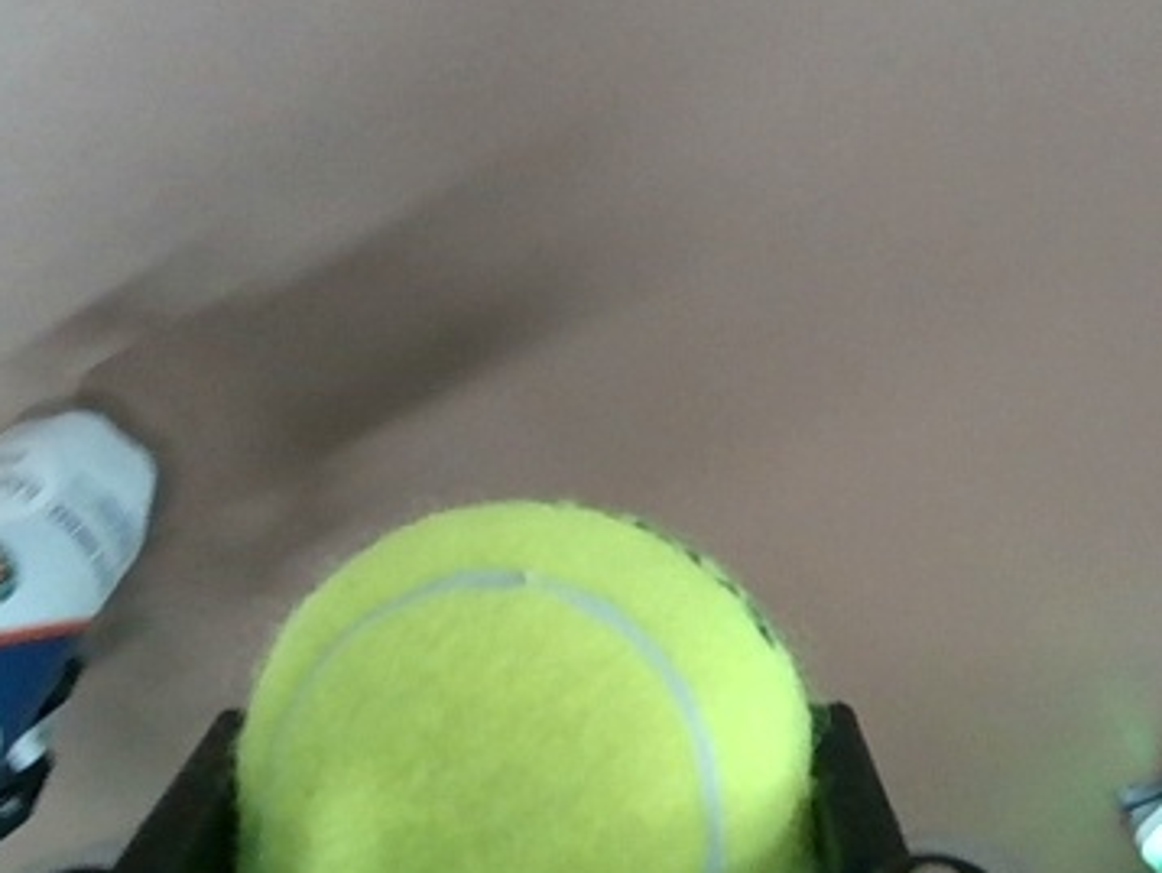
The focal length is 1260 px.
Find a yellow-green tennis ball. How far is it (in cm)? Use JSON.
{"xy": [527, 754], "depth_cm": 12.2}
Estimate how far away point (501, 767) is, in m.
0.121
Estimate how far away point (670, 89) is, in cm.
47.4
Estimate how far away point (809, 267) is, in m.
0.510
